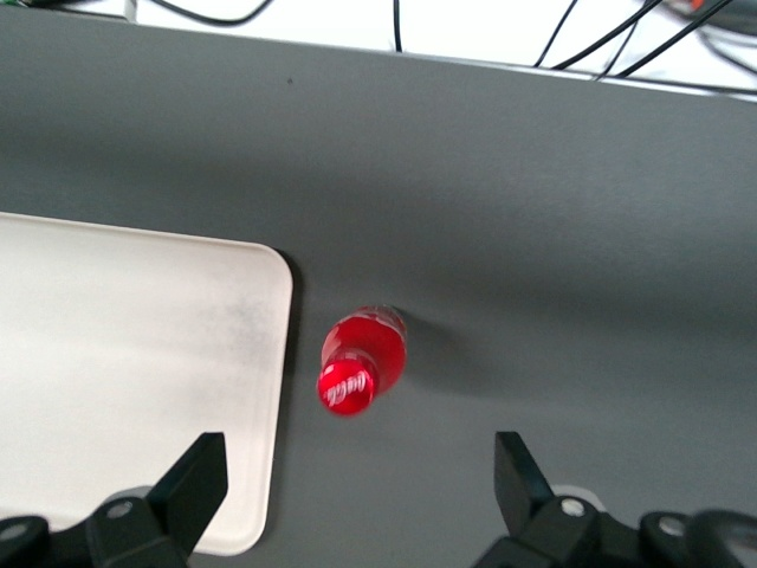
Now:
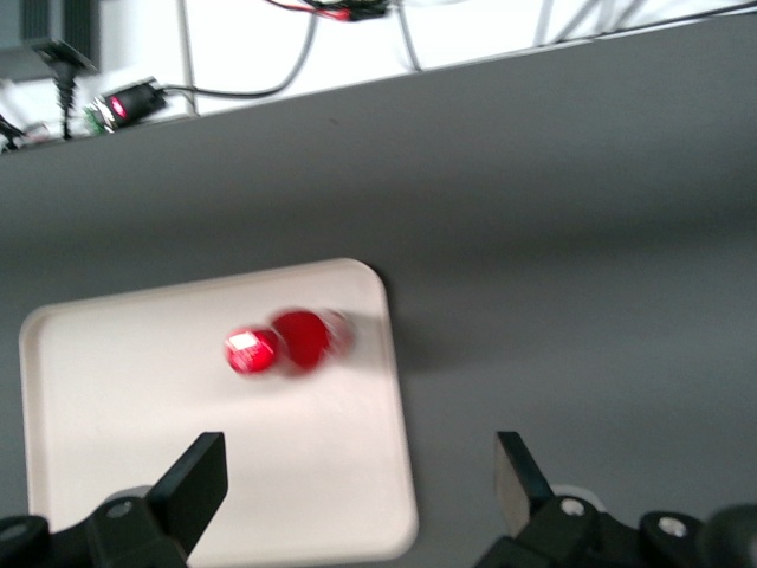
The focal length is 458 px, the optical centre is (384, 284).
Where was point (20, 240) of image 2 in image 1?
out of view
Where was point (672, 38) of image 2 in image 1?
[675, 104]
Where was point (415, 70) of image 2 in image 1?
[396, 50]
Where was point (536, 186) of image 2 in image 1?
[485, 222]
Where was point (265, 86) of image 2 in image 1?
[219, 16]
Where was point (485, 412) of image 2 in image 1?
[363, 441]
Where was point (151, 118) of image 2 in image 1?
[79, 8]
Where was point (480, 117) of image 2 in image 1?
[450, 128]
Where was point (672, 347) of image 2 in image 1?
[566, 426]
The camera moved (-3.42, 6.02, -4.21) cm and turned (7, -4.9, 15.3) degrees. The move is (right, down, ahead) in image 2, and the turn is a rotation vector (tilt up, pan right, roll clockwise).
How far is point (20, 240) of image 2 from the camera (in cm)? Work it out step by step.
In image 1: out of view, so can't triangulate
Depth by eye ≈ 48.0 cm
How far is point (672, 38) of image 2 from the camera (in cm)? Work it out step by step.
In image 1: (675, 104)
Lens distortion: small
Corrected for the turn = (675, 104) rotated by (-7, 4.9, -15.3) degrees = (664, 83)
Disparity in y = 83 − 38 = 45 px
Pixels from centre = 83 − 284 = -201 px
Depth = (focal length × move down − pixels from centre × move ahead) / disparity = (458 × 6.02 − (-201) × (-4.21)) / 45 = (2757.16 − 846.21) / 45 = 1910.95 / 45 = 42.5 cm
